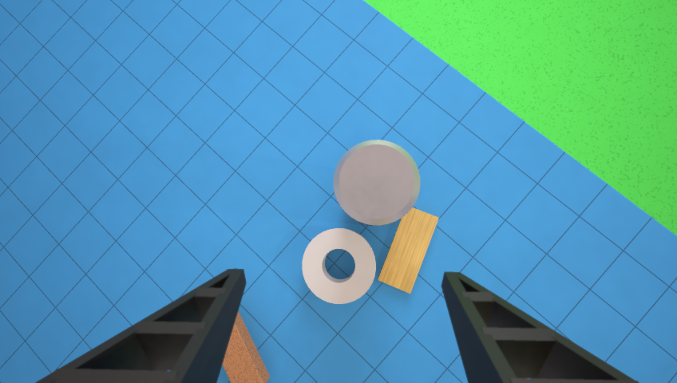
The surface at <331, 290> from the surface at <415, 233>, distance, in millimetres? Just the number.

98

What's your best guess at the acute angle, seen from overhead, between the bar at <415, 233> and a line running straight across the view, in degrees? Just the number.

68

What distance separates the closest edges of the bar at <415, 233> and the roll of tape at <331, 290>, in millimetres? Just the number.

5

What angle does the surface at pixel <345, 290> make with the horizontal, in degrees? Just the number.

0

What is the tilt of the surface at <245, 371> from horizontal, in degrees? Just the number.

0

